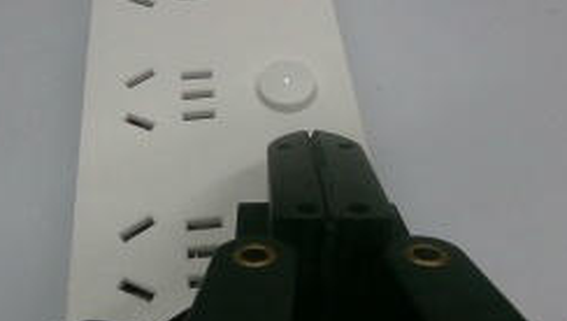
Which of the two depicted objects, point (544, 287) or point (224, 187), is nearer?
point (224, 187)

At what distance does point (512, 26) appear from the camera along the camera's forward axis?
0.189 metres

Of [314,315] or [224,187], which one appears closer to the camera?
[314,315]

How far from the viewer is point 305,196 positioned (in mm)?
84

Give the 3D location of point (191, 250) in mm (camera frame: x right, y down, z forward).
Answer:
(-19, 19, 104)

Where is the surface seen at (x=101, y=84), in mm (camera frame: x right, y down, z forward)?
(-46, -19, 128)

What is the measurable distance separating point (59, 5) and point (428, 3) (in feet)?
0.452

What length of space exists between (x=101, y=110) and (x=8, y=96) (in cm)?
6.3

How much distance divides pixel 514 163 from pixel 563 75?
0.043 m

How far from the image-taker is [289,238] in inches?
3.13

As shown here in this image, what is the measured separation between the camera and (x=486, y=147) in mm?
160

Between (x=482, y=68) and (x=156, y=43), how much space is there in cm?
11.0

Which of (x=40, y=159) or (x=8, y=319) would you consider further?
(x=40, y=159)

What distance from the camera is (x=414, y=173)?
154 millimetres

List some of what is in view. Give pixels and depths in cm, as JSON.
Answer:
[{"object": "strip", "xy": [212, 98], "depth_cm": 12.5}]

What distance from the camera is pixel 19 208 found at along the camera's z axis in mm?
143

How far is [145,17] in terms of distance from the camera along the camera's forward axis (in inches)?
5.56

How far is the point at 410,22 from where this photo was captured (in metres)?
0.190
